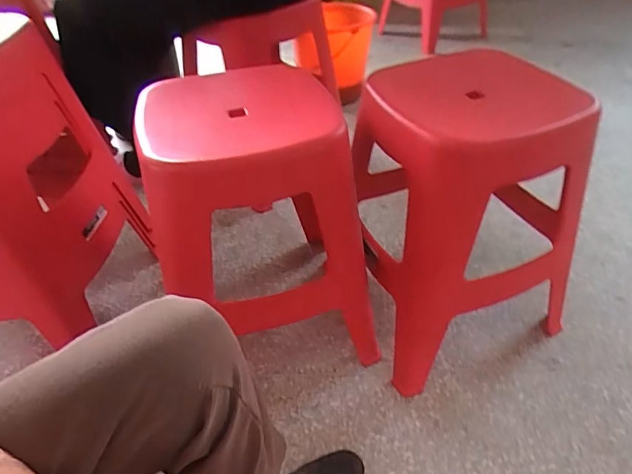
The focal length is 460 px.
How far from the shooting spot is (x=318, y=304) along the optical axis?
735 mm

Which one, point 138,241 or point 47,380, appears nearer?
point 47,380

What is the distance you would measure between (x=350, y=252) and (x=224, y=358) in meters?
0.40

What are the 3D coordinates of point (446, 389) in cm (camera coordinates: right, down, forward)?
(23.8, 27.8, 84.2)

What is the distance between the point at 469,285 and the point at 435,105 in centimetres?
32.5

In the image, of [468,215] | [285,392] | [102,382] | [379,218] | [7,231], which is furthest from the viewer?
[379,218]

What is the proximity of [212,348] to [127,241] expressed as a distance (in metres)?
0.93

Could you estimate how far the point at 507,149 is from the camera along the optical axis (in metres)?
0.59

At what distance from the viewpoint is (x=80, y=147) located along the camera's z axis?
87.0 cm

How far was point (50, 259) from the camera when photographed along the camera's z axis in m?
0.77

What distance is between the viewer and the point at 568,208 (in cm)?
71.2

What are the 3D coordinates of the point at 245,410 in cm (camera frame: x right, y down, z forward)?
(-6.7, 16.6, 44.1)

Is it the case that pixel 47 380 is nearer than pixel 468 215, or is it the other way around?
pixel 47 380

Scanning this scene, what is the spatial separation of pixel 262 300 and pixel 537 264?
17.67 inches

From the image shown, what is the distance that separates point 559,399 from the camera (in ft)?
2.72

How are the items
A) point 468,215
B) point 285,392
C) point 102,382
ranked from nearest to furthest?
point 102,382 → point 468,215 → point 285,392

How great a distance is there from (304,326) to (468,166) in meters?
0.49

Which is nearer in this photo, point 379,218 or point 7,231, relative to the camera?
point 7,231

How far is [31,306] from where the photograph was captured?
0.76m

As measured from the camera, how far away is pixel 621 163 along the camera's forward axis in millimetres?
1298

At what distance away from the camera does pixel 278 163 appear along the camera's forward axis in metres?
0.55

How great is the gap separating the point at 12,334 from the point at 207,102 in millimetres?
678

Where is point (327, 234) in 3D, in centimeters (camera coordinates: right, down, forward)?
(1.8, -0.4, 74.0)
